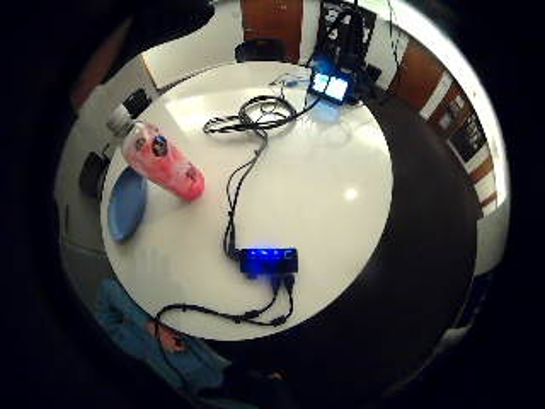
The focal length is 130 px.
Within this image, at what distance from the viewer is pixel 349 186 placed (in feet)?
0.803

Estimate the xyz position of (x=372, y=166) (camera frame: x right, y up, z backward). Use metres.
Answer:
(0.232, 0.075, -0.262)

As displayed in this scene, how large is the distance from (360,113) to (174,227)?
0.615 meters

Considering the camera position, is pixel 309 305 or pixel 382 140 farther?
pixel 382 140

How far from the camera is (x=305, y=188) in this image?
0.245m

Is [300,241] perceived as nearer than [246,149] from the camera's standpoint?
Yes

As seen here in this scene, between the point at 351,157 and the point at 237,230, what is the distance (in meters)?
0.295

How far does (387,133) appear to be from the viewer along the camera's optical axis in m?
0.769

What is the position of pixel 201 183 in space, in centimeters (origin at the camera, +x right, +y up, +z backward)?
(-14.9, 2.7, -23.3)

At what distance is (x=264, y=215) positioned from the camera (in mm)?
228

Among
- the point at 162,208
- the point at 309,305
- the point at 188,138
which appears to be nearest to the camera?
the point at 309,305

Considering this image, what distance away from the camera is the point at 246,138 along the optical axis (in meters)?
0.291

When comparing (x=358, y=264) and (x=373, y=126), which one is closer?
(x=358, y=264)

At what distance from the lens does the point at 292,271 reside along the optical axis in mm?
180

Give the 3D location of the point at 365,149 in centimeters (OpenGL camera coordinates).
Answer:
(23.0, 12.5, -27.9)

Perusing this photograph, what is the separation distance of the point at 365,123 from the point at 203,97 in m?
0.592

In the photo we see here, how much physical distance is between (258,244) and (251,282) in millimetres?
66

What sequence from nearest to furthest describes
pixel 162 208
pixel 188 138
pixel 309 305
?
pixel 309 305
pixel 162 208
pixel 188 138

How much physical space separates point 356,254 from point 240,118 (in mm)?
406

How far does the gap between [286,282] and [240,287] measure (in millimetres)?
79

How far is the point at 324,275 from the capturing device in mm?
190

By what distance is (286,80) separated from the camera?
395 mm

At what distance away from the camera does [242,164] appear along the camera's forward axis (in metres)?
0.265
